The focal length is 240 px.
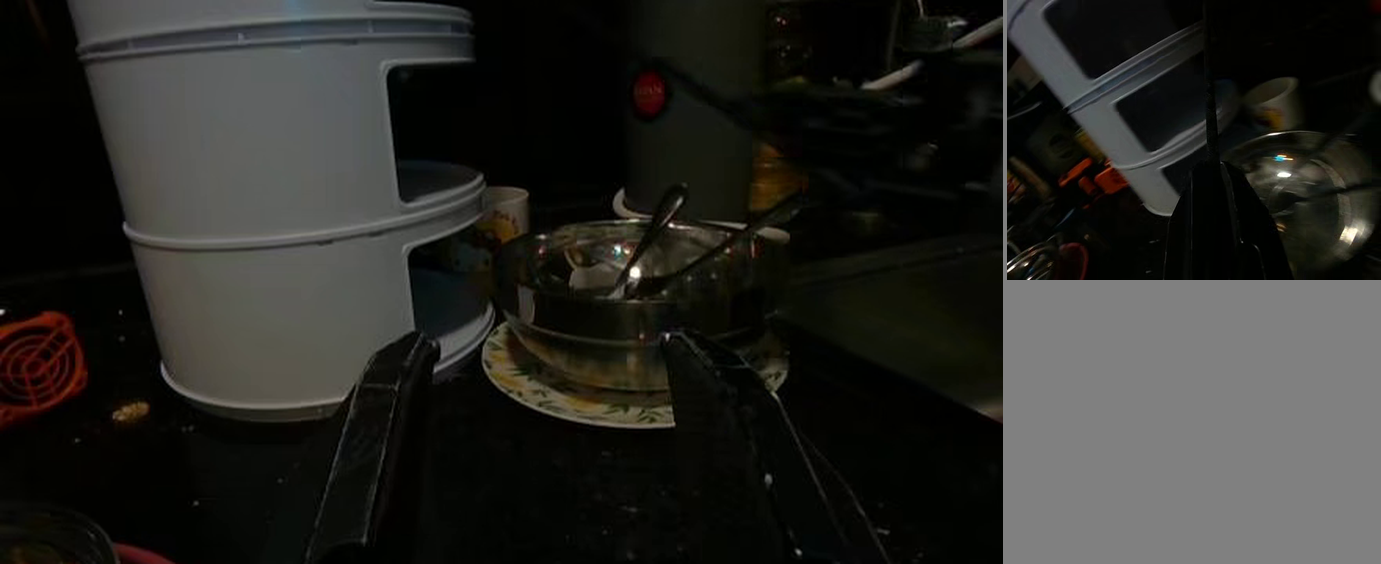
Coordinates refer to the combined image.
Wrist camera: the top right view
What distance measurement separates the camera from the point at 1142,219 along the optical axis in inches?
16.66

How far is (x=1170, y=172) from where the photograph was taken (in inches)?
11.80

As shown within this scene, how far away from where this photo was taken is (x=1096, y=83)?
256 mm

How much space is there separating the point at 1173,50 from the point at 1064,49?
0.12 m

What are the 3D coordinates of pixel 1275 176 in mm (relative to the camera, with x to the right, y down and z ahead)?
(98, 51, 285)

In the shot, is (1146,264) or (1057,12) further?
(1146,264)

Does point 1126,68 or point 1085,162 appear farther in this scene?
point 1085,162

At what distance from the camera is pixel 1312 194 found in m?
0.25

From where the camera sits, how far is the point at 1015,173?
580 mm

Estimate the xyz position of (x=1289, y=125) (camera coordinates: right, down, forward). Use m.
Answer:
(0.144, -0.013, 0.355)

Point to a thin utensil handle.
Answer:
[1209, 110]

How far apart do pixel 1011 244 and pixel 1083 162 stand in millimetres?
262

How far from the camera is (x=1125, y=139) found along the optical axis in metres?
0.29

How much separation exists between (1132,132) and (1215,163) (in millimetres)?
207

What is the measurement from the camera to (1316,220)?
230 mm

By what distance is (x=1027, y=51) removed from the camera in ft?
0.89

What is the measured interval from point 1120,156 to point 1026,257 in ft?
0.99
